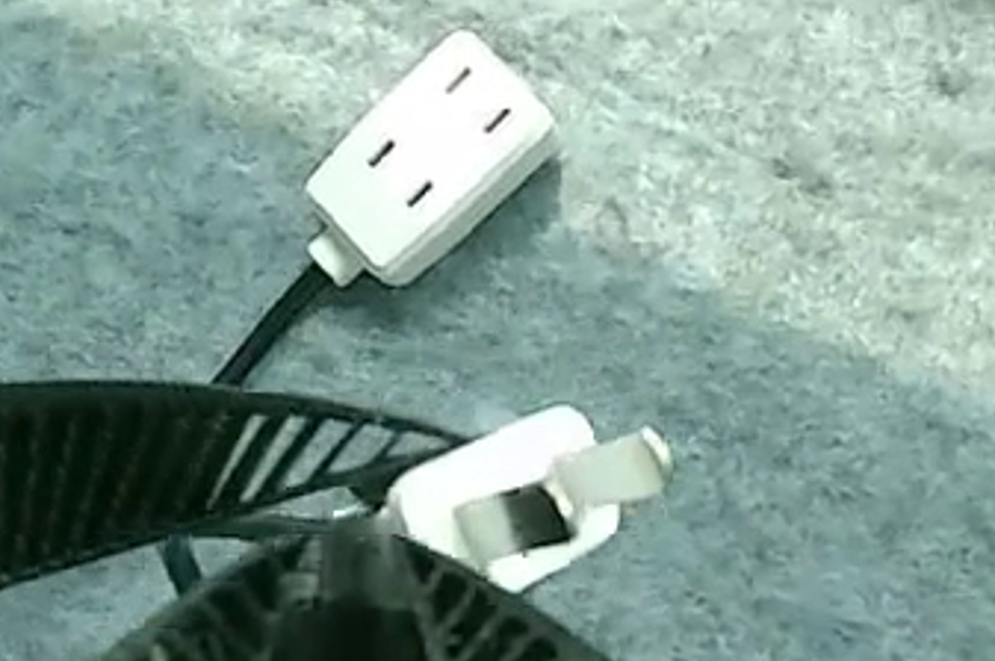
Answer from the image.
(1) How long would the outlet socket be if I held it up to a ruler? Use cm.
Solution: Roughly 5.7 centimetres.
(2) will need to grip the outlet socket, how wide is it
Use cm.
Solution: Looks like 3.2 centimetres.
